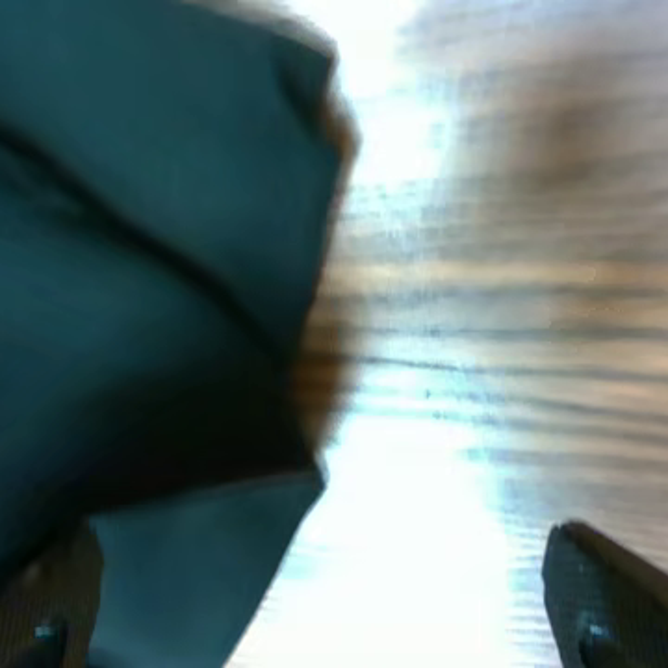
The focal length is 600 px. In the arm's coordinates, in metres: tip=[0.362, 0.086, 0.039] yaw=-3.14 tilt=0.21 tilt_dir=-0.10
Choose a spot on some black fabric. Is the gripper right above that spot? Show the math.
Black fabric: at (36, 169)
Where the gripper would land: (366, 399)
Offset right in the picture ≈ -0.069 m
Offset up in the picture ≈ 0.050 m
Picture right, in the arm's axes = (cos(yaw), sin(yaw)) = (cos(-3.14), sin(-3.14)) = (-1.000, -0.002)
Picture up, in the arm's axes = (-sin(yaw), cos(yaw)) = (0.002, -1.000)
Move = offset right × picture right + offset up × picture up = -0.069 × (-1.000, -0.002) + 0.050 × (0.002, -1.000) = (0.069, -0.050) m
New position = tip + move = (0.362, 0.086) + (0.069, -0.050) = (0.431, 0.036) m
Length of the move = √(0.069² + (-0.050)²) = 0.085 m
Lined up (within 0.02 m)? 0.085 ≥ 0.02, so no
